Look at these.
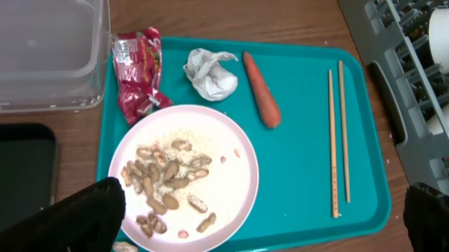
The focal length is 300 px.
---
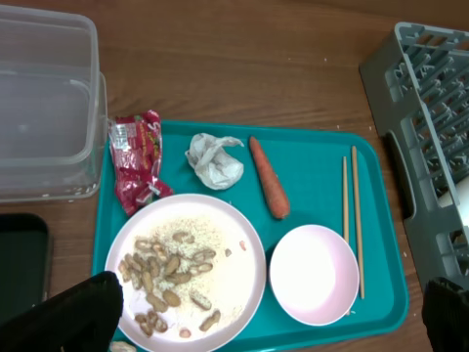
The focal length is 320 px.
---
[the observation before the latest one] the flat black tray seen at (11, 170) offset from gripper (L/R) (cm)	left: 29.4
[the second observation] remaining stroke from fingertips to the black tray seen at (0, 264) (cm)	19.2
